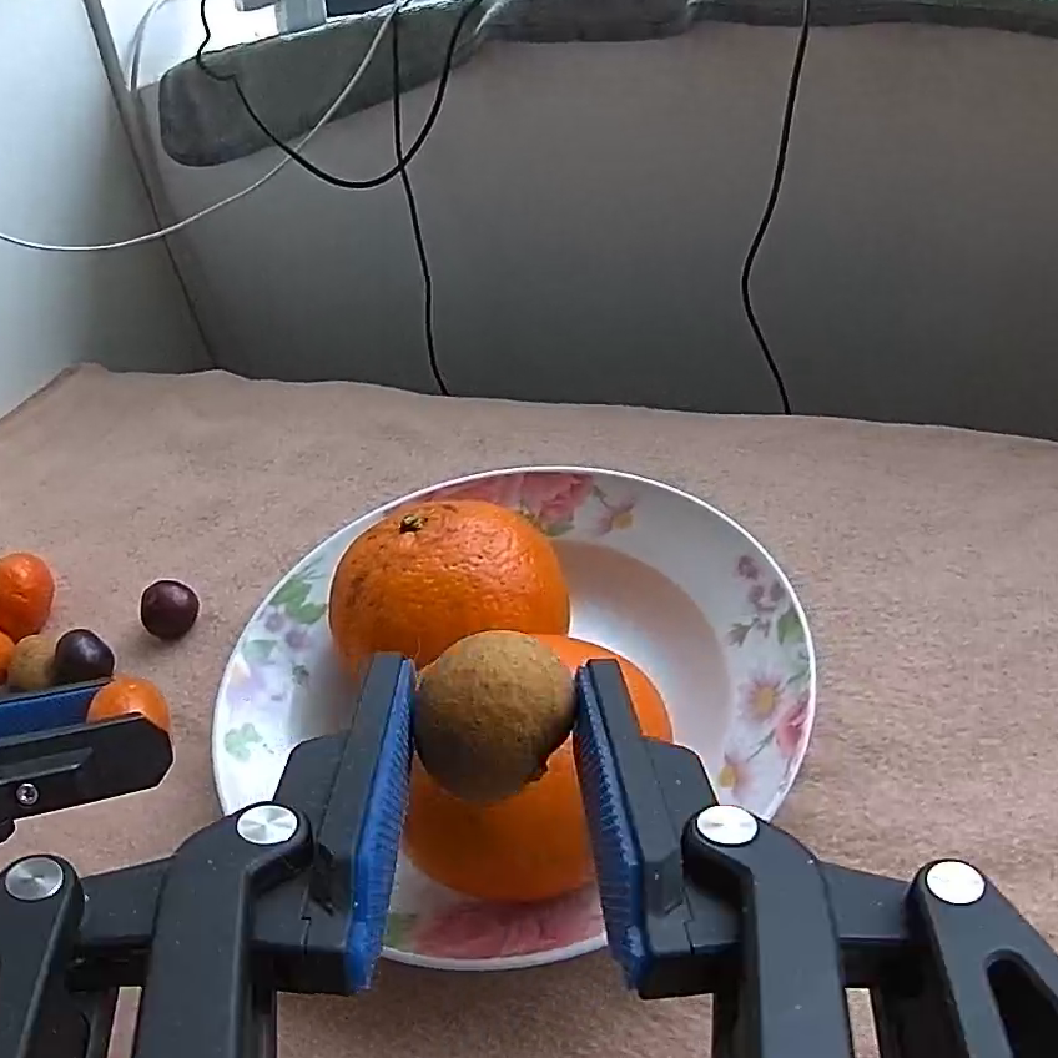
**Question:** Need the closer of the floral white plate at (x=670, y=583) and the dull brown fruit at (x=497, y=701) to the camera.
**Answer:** The dull brown fruit

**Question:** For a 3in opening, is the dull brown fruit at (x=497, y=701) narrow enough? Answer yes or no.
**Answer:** Yes

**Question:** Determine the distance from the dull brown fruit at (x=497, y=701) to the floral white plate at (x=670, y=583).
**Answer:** 15.4cm

